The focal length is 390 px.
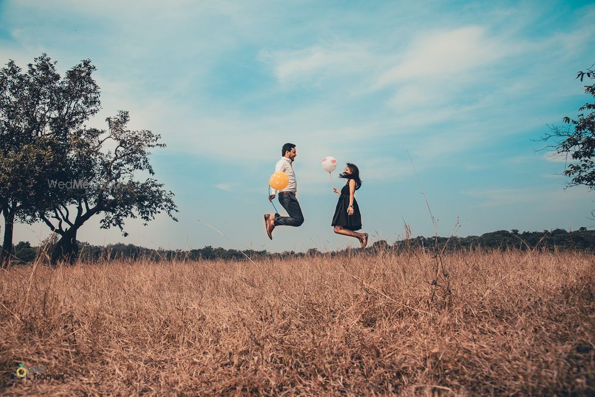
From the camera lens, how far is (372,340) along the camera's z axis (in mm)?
3770

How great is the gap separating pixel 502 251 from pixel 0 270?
1132 cm

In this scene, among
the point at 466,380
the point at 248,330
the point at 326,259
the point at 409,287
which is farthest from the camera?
the point at 326,259

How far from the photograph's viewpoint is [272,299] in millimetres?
4738

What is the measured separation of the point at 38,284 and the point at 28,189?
17235 millimetres

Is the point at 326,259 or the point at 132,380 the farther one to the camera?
the point at 326,259

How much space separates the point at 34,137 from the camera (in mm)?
21797

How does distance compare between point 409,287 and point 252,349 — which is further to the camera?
point 409,287

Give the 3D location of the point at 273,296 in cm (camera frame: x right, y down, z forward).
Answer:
(-30, 124, 495)

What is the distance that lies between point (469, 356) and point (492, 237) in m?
9.98

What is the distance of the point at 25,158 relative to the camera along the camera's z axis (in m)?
20.0

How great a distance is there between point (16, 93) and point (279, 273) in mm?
23494

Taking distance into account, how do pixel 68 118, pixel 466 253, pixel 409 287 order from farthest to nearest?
pixel 68 118
pixel 466 253
pixel 409 287

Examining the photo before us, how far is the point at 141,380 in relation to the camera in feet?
11.7

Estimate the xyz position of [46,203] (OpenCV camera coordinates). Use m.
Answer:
(-14.06, 0.30, 21.70)

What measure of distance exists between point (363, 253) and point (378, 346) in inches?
147

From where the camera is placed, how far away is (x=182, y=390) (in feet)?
11.1

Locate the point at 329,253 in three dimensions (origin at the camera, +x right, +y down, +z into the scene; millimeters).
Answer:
(615, 1070, 7500)

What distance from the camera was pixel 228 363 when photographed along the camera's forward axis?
12.1ft

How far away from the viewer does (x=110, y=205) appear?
24.6 metres

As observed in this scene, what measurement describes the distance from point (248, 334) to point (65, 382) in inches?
70.4

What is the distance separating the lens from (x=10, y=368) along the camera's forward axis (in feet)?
12.7

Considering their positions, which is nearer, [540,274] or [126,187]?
[540,274]
